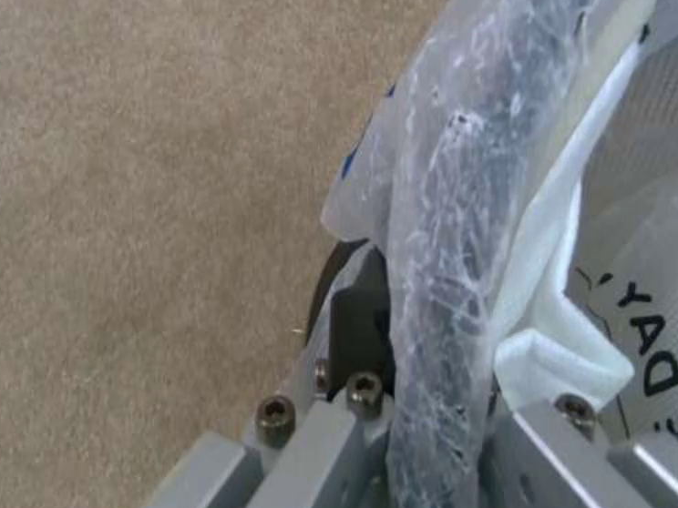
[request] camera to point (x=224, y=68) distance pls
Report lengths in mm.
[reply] 410 millimeters
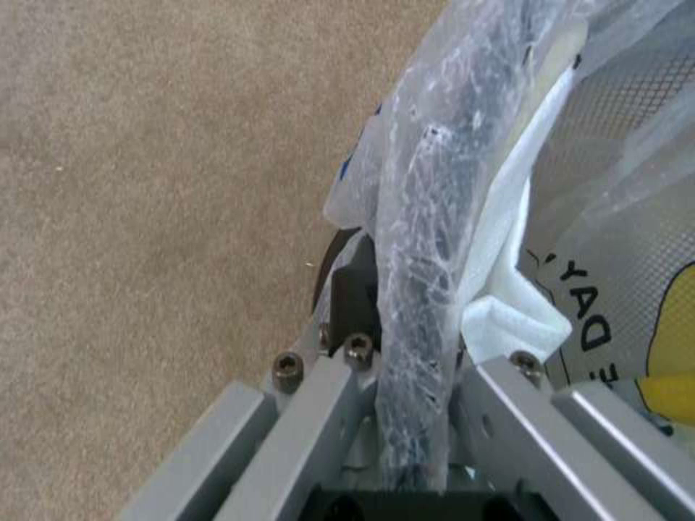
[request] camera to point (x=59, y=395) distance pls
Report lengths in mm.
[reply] 309 millimeters
